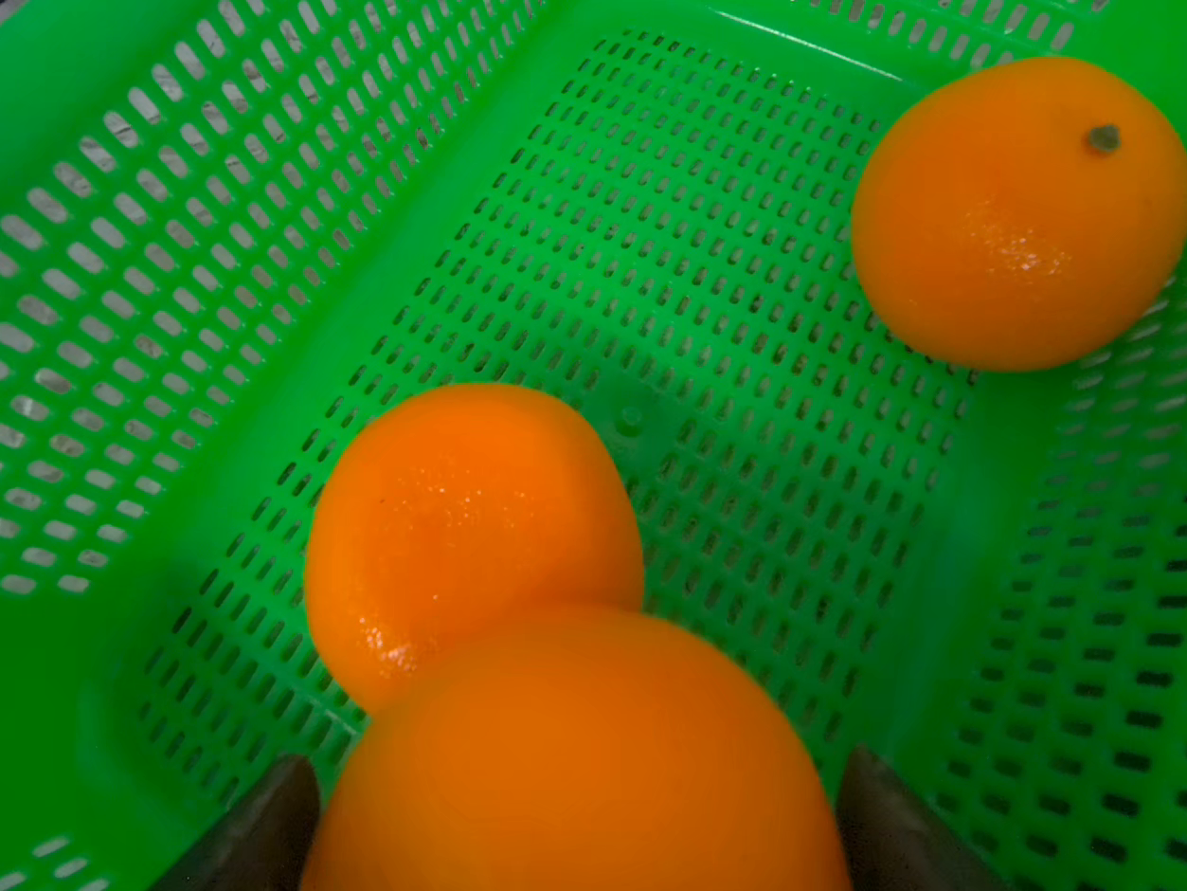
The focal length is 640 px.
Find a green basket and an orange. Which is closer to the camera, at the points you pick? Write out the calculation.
Green basket: pixel (398, 126), depth ≈ 20.4 cm
Orange: pixel (1030, 193), depth ≈ 14.4 cm
Comparison: 14.4 < 20.4
Answer: orange
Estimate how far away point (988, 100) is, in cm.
15.2
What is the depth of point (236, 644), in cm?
17.5
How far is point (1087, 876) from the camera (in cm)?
10.6
